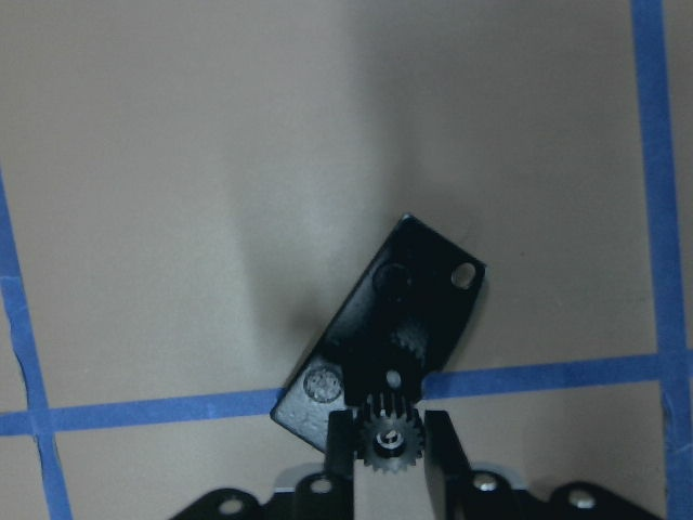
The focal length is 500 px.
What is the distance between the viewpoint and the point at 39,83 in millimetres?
181

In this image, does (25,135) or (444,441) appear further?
(25,135)

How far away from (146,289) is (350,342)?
0.261ft

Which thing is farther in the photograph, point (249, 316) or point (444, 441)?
point (249, 316)

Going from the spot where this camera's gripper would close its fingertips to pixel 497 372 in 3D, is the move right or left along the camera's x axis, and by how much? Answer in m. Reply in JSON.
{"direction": "right", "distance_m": 0.041}

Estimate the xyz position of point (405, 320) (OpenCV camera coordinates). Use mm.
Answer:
(19, 20, 171)

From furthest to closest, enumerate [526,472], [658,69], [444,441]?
[526,472]
[658,69]
[444,441]

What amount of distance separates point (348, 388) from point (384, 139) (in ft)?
0.29

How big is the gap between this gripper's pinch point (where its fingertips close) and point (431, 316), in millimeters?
43

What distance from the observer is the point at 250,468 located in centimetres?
19.5

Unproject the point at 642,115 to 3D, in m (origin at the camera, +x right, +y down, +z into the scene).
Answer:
(0.098, -0.049, 0.168)

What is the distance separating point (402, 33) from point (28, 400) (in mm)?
198

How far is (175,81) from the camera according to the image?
178mm

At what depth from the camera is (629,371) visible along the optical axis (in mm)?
179

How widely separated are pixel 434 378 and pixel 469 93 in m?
0.10

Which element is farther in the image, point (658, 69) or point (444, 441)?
point (658, 69)

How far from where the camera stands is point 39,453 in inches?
7.92

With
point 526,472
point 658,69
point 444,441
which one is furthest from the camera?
point 526,472

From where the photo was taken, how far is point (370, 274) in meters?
0.17

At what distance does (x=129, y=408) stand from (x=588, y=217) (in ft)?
0.61

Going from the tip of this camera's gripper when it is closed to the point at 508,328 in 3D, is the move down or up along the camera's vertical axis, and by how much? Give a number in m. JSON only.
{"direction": "up", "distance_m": 0.033}

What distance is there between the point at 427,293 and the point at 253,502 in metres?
0.09

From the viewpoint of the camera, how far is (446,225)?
0.582ft

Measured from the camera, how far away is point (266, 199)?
181 millimetres

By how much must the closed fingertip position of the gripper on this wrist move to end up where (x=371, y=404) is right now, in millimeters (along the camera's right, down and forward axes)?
(-5, -12, 0)

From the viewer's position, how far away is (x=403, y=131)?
0.571ft

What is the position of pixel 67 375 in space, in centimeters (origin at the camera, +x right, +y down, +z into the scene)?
(-11.0, 4.4, 19.6)
